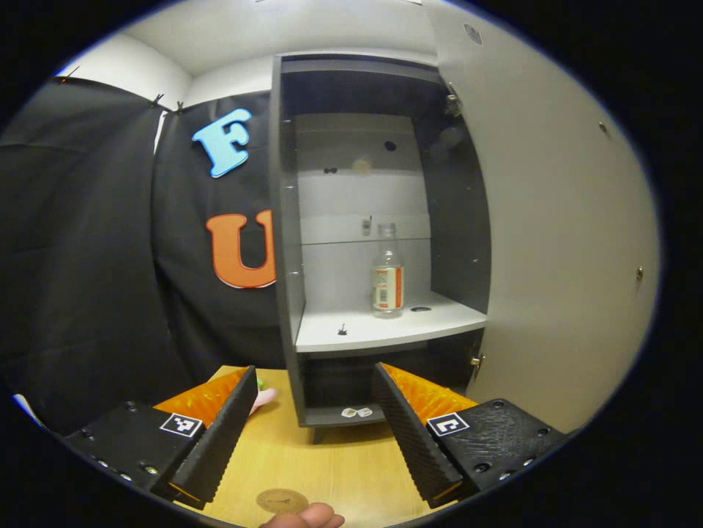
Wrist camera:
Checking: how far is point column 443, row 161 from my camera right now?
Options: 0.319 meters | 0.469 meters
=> 0.469 meters
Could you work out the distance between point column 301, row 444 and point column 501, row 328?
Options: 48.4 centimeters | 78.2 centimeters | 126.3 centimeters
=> 48.4 centimeters
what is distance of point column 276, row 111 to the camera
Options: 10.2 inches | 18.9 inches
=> 10.2 inches
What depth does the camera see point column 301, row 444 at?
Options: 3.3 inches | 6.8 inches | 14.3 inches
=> 14.3 inches
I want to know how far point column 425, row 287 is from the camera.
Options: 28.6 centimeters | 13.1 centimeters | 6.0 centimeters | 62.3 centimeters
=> 62.3 centimeters
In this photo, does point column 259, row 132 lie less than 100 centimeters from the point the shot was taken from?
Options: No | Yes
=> Yes
